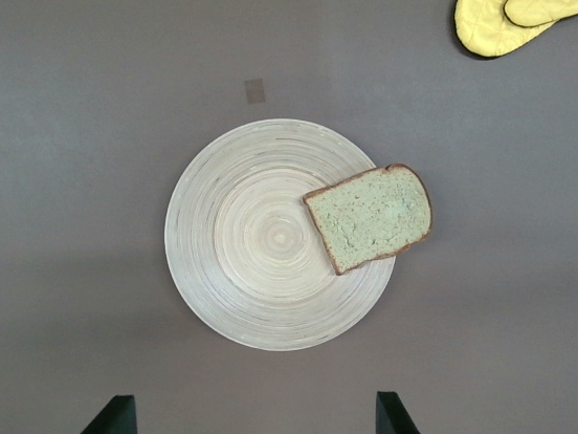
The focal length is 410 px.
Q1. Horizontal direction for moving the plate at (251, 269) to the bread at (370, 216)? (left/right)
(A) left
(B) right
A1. B

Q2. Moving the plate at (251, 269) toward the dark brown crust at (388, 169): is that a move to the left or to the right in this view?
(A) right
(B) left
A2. A

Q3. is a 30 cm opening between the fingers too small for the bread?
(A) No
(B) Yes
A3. A

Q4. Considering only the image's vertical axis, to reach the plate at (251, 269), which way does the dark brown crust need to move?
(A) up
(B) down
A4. B

